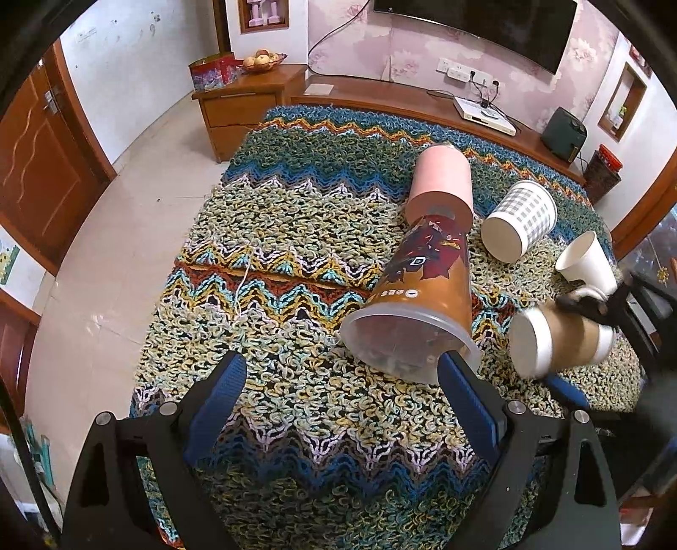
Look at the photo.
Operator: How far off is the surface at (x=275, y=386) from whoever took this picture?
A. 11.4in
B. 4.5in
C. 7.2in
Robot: C
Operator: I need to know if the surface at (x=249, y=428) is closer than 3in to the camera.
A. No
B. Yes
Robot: A
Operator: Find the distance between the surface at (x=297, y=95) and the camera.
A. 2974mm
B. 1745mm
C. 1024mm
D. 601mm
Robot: C
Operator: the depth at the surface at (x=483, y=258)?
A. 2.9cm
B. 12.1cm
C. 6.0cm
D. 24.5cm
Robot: D
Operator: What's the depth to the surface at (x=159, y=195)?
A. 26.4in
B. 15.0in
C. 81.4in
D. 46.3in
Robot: D
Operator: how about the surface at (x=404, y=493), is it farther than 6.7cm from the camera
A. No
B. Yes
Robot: B
